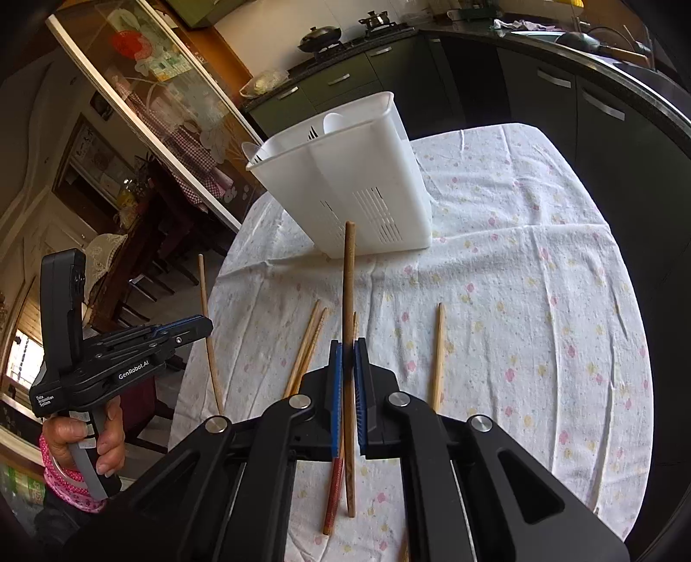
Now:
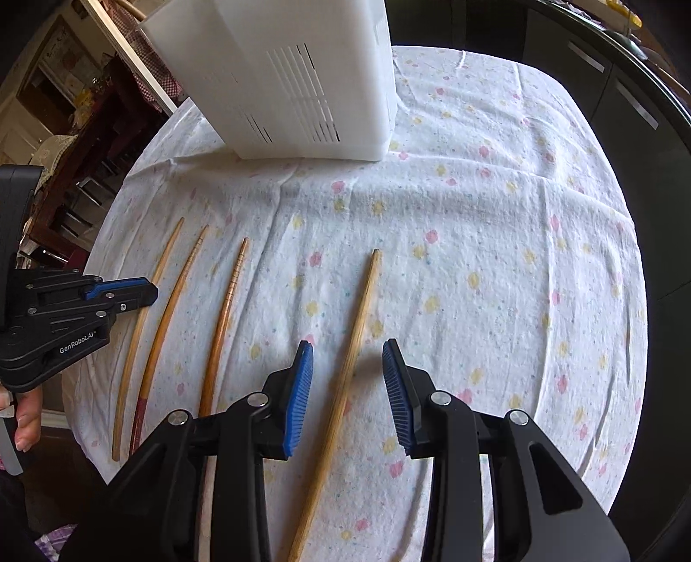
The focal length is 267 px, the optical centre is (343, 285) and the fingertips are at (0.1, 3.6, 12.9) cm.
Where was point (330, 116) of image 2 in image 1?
[395, 226]
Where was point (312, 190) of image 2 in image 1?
[392, 275]
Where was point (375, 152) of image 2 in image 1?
[425, 243]
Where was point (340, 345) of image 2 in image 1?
[431, 362]
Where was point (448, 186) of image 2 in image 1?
[473, 254]
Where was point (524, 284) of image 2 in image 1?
[531, 299]
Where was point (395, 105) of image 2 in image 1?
[429, 202]
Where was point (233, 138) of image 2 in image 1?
[326, 246]
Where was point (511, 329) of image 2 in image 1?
[528, 328]
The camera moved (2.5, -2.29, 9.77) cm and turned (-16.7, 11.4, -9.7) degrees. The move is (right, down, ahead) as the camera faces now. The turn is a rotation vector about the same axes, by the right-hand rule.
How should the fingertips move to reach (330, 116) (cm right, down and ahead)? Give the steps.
Same point in image 1: (395, 226)
Lens distortion: too large to triangulate
Depth ≈ 13.7 cm
Right of the camera ≈ -0.8 cm
Down from the camera ≈ -10.1 cm
From the fingertips = (right, down, depth) - fingertips = (-0.8, -10.1, 13.7) - (0.1, 3.6, 12.9) = (-0.9, -13.7, 0.8) cm
If I closed now, would that point be between the fingertips? no
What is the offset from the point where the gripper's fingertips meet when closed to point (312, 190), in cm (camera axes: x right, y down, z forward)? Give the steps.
Same point in image 1: (392, 275)
Lens distortion: too large to triangulate
Depth ≈ 16.3 cm
Right of the camera ≈ -2.0 cm
Down from the camera ≈ -6.1 cm
From the fingertips = (right, down, depth) - fingertips = (-2.0, -6.1, 16.3) - (0.1, 3.6, 12.9) = (-2.1, -9.7, 3.4) cm
If I closed now, would that point be between the fingertips? no
